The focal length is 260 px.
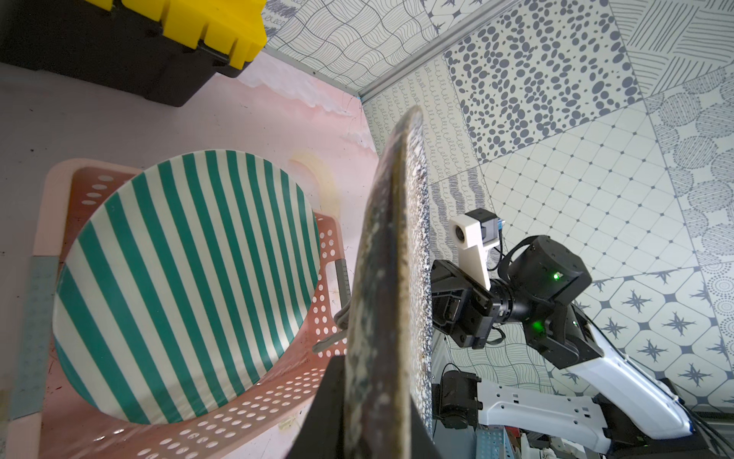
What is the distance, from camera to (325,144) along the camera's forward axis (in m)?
0.578

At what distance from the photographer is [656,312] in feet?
1.951

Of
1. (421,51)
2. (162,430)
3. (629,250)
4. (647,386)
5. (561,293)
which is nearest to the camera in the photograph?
(162,430)

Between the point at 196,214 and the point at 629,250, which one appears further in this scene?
the point at 629,250

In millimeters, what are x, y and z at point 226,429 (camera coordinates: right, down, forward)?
(-122, 174, 232)

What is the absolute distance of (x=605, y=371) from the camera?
35.3cm

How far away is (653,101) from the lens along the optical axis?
54.9 centimetres

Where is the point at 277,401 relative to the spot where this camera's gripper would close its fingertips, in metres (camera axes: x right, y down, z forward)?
(-0.092, 0.132, 0.186)

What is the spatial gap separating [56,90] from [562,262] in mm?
544

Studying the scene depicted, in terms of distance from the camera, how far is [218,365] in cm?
27.3

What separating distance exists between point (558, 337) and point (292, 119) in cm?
53.9

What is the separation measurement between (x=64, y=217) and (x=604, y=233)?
0.899 meters

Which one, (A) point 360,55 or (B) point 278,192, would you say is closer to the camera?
(B) point 278,192

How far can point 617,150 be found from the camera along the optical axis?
58.8 cm

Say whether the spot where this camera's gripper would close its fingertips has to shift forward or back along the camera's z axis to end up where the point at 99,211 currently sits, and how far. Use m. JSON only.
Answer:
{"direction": "forward", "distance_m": 0.086}

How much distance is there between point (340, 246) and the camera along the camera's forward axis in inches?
15.41

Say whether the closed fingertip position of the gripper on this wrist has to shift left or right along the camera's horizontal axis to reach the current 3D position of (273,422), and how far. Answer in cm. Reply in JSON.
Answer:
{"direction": "left", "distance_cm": 8.4}

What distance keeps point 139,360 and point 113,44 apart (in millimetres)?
252

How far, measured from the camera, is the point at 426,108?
793 mm

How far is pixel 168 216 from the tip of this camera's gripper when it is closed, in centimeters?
21.5

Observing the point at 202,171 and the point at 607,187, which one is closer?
the point at 202,171

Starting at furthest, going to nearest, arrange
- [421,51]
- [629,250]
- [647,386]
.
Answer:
[421,51], [629,250], [647,386]

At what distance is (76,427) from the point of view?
0.196 m

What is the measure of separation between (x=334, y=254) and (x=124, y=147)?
0.265 meters

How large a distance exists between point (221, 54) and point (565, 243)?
803mm

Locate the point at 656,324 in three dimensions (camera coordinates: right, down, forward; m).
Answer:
(0.684, 0.219, 0.598)

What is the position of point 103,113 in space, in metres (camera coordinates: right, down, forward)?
(-0.264, -0.105, 0.263)
